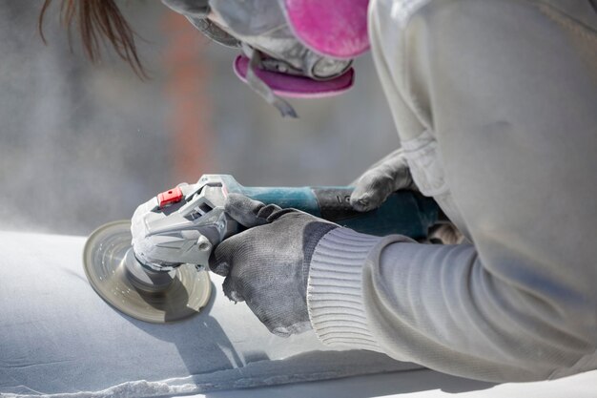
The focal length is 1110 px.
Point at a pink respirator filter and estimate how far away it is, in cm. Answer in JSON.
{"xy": [297, 82], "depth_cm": 85.4}
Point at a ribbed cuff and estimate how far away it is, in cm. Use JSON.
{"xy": [339, 289], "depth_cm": 84.4}
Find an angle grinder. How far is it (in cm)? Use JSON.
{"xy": [200, 223], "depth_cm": 94.5}
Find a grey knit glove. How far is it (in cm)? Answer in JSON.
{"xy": [270, 261], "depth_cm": 88.5}
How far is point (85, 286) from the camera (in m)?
1.006
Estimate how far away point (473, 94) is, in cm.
75.1
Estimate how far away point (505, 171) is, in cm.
75.4
